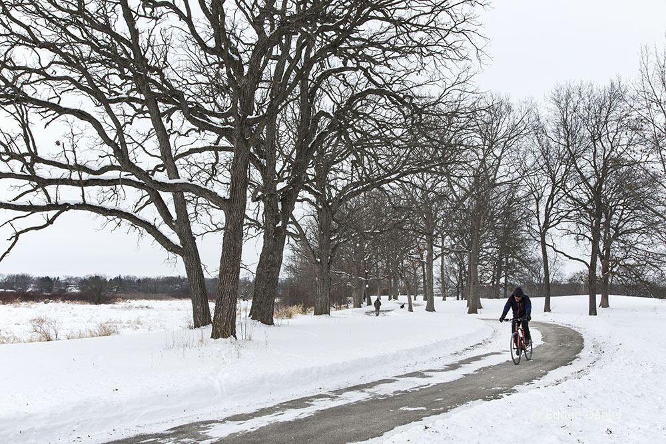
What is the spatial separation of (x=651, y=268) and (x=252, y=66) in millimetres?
25524

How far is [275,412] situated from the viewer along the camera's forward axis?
6543 millimetres

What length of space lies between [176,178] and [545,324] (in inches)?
758

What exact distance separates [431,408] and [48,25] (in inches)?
477

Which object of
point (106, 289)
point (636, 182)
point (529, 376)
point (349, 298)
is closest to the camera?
point (529, 376)

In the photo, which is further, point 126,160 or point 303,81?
point 303,81

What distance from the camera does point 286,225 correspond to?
15102mm

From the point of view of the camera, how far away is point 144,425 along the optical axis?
613 cm

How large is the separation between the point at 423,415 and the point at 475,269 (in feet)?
89.9

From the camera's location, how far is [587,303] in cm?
3547

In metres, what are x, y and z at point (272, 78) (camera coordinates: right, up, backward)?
(-1.88, 4.49, -13.86)

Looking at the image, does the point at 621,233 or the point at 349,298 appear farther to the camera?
the point at 349,298

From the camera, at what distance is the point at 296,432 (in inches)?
218

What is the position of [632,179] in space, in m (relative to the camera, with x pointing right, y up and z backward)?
(17.44, 2.48, -25.86)

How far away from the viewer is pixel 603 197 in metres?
28.1

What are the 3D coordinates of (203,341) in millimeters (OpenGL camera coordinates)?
(-3084, -2838, -10570)

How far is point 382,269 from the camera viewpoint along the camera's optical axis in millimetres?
46812

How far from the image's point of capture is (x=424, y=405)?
6.67m

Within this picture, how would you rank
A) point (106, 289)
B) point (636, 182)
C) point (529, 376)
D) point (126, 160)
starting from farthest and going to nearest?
1. point (106, 289)
2. point (636, 182)
3. point (126, 160)
4. point (529, 376)

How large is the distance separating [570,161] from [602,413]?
89.2 feet

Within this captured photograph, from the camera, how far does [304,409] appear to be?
21.8 feet

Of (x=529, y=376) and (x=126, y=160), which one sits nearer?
(x=529, y=376)

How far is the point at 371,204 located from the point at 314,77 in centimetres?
558
